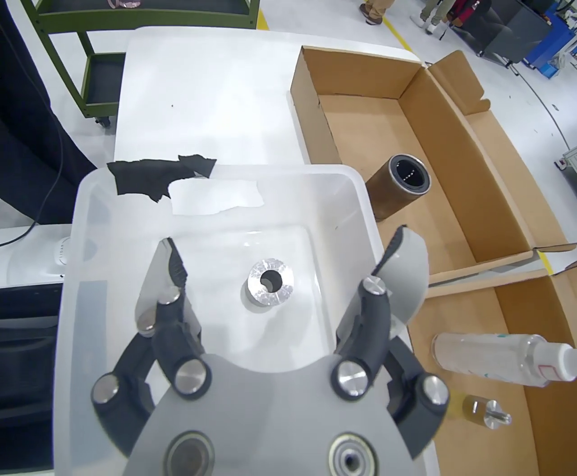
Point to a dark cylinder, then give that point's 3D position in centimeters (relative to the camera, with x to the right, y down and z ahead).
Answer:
(398, 184), at (11.7, -4.5, 20.6)

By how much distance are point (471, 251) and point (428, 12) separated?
3.561m

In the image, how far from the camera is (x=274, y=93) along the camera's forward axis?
13.02 inches

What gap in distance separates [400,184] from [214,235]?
19.6 cm

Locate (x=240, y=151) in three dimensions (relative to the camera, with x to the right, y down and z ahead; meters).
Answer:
(-0.049, -0.102, 0.279)

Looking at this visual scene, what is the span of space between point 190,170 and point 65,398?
13.8 cm

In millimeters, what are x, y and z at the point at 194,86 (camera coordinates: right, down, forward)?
(-122, -211, 309)

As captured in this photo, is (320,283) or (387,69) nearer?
(320,283)

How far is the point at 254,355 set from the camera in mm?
198

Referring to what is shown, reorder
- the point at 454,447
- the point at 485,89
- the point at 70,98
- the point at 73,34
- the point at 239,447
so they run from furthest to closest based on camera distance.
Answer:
the point at 485,89 > the point at 73,34 > the point at 70,98 > the point at 454,447 > the point at 239,447

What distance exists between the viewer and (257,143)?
0.288m

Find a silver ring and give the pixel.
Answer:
(269, 282)

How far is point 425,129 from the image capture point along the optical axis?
1.071ft

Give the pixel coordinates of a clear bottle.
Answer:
[496, 357]

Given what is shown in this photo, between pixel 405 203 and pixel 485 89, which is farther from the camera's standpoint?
pixel 485 89

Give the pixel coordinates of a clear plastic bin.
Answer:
[226, 168]

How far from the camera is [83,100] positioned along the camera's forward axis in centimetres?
79.4

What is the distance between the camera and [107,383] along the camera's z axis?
0.227 feet

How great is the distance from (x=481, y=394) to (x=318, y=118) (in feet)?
1.185

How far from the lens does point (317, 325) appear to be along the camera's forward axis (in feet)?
0.710

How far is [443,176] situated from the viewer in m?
0.308
